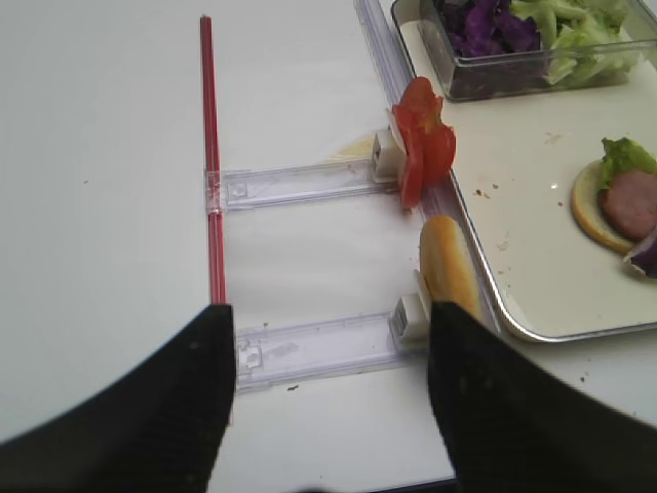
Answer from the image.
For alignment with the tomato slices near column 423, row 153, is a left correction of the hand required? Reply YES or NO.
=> NO
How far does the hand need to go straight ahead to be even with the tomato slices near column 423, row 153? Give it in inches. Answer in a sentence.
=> The remaining forward travel before the fingers are even with the tomato slices near column 423, row 153 is 8.6 in.
